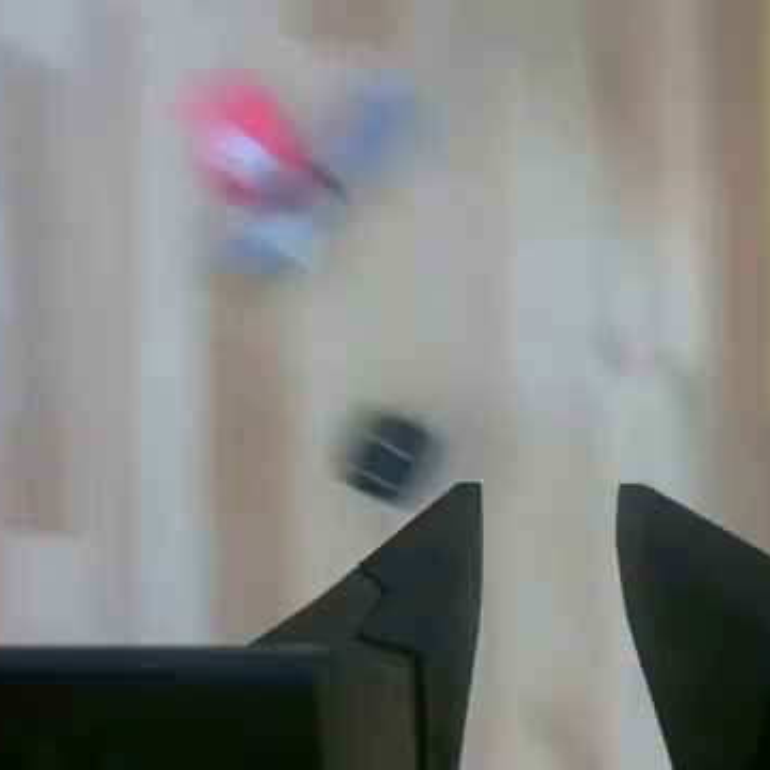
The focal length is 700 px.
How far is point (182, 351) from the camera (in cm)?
30.5
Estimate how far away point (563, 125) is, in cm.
31.0
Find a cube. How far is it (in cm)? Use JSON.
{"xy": [386, 454], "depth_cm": 26.6}
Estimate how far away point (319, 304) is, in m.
0.307
